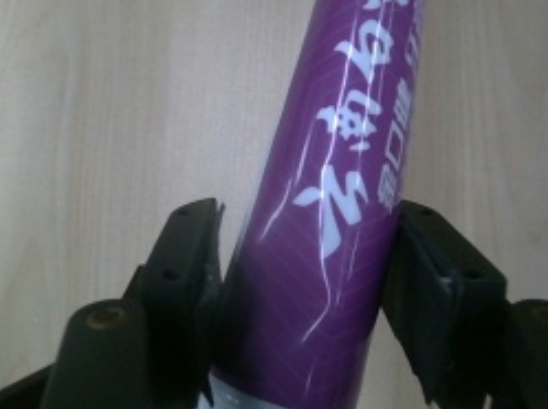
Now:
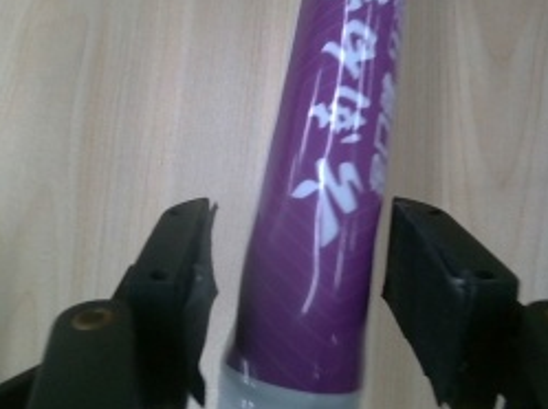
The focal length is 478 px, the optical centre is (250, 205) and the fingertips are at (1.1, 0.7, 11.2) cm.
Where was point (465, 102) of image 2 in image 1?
[492, 142]
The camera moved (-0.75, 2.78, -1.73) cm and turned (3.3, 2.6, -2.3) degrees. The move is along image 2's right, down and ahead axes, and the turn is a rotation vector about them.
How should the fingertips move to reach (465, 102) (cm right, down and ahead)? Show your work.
Match in image 1: (492, 142)
Lens distortion: small
Without the rotation = (492, 142) rotated by (-3.3, -2.6, 2.3) degrees = (466, 180)
Parallax in y = 180 − 102 = 78 px
Pixels from centre = 180 − 205 = -25 px
Depth = (focal length × move down − pixels from centre × move ahead) / parallax = (478 × 2.78 − (-25) × (-1.73)) / 78 = (1328.84 − 43.25) / 78 = 1285.59 / 78 = 16.5 cm
Right of the camera = (x − centre x) × depth / focal length = (465 − 250) × 16.5 / 478 = 7.4 cm
Down from the camera = (y − centre y) × depth / focal length = (102 − 205) × 16.5 / 478 = -3.6 cm
From the fingertips = (right, down, depth) − fingertips = (7.4, -3.6, 16.5) − (1.1, 0.7, 11.2) = (6.3, -4.3, 5.3) cm
Is that point where the fingertips would close? no
